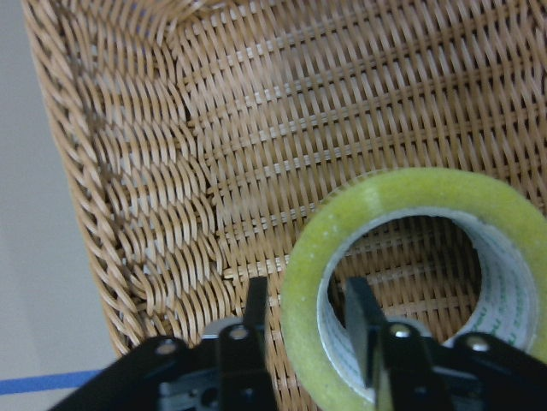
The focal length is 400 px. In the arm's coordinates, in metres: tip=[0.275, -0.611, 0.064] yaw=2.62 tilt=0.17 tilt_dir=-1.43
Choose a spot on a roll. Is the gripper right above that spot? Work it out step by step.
Roll: at (506, 229)
Going straight down, the gripper lands at: (309, 297)
Offset right in the image ≈ 0.076 m
Offset up in the image ≈ 0.029 m
Image right, in the arm's axes = (cos(yaw), sin(yaw)) = (cos(2.62), sin(2.62)) = (-0.867, 0.498)
Image up, in the arm's axes = (-sin(yaw), cos(yaw)) = (-0.498, -0.867)
Move = offset right · image right + offset up · image up = 0.076 · (-0.867, 0.498) + 0.029 · (-0.498, -0.867) = (-0.080, 0.013) m
Goal = tip + move = (0.275, -0.611) + (-0.080, 0.013) = (0.195, -0.598) m
Distance to move = √((-0.080)² + 0.013²) = 0.081 m
Lined up (within 0.02 m)? 0.081 ≥ 0.02, so no
